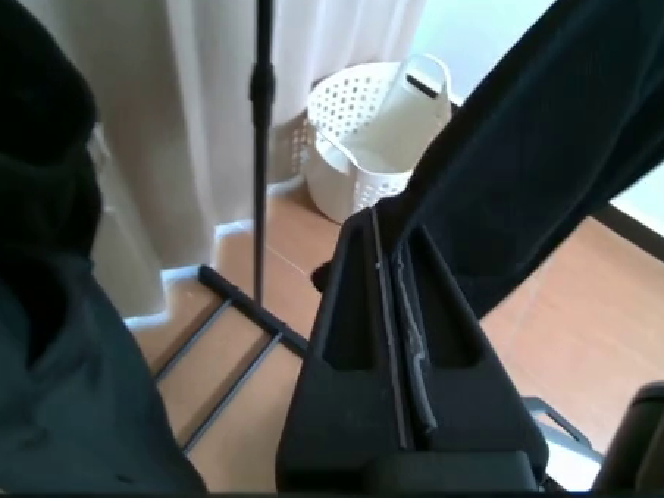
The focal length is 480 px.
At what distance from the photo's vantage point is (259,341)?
1268 millimetres

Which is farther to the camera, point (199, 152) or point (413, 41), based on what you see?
point (413, 41)

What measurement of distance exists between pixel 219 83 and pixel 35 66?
0.669 metres

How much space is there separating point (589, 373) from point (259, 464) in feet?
3.111

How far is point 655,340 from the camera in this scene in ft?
4.672

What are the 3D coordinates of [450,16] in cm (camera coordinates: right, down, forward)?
(36.7, -72.1, 147.3)

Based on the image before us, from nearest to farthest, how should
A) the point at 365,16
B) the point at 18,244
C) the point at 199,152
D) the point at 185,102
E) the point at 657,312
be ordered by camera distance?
1. the point at 18,244
2. the point at 185,102
3. the point at 199,152
4. the point at 365,16
5. the point at 657,312

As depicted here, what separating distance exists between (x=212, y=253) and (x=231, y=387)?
1.186ft

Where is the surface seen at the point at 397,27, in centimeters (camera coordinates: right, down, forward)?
(19.6, -66.4, 142.4)

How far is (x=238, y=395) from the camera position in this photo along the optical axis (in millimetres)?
1193

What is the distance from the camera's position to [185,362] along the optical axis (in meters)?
1.223

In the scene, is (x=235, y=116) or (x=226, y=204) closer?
(x=235, y=116)

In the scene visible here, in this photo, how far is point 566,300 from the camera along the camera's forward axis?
147.2 centimetres

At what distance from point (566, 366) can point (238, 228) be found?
1030 millimetres

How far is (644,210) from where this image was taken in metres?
1.512

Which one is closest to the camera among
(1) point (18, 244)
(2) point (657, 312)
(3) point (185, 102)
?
(1) point (18, 244)

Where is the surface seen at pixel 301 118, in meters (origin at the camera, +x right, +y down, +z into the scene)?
(-0.080, -0.351, 1.292)

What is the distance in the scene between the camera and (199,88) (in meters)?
0.923

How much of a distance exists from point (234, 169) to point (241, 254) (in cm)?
29.0

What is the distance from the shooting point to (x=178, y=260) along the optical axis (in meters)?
1.260

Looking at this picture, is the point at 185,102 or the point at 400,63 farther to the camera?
the point at 400,63

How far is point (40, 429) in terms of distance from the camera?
0.294 meters

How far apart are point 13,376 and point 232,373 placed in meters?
1.004
